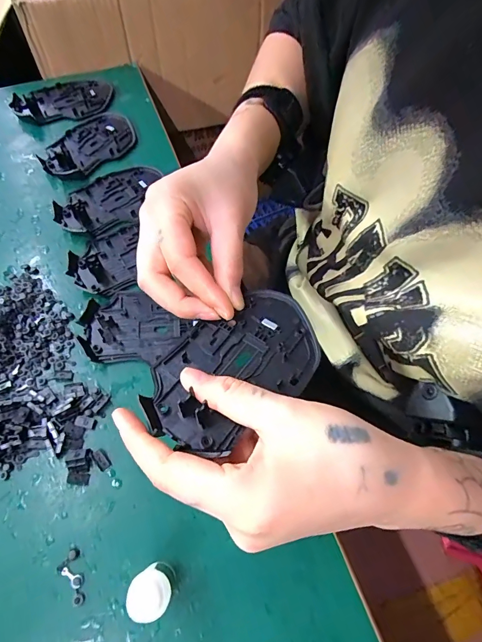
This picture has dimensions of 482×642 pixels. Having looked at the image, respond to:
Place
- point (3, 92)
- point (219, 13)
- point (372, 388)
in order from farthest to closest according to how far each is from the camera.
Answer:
point (219, 13), point (3, 92), point (372, 388)

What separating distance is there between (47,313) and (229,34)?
0.467m

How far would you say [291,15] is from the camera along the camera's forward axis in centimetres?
33.4

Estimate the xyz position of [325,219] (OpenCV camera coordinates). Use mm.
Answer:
(65, -81, 295)

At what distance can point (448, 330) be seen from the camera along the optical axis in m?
0.207

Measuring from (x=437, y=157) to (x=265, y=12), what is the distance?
459 millimetres

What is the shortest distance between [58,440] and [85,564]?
0.080 metres

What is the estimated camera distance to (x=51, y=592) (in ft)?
0.669

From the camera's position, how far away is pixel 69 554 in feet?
0.701

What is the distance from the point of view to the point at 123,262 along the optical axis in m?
0.322

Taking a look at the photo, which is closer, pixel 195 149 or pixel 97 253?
pixel 97 253

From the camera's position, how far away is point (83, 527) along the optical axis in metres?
0.222

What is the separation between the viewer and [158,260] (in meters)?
0.215

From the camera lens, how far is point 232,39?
51.1 cm

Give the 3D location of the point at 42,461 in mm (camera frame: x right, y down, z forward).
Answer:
(-142, 100, 238)

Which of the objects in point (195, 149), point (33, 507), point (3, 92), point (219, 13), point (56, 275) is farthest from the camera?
point (195, 149)

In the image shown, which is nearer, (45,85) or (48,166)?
(48,166)

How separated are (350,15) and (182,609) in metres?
0.397

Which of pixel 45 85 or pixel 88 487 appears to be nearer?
pixel 88 487

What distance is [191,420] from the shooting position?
0.192 metres

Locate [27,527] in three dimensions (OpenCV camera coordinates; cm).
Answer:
(-14.2, 13.6, 21.9)

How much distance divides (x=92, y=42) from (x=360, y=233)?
1.746 feet

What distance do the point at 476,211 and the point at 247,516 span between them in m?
0.180
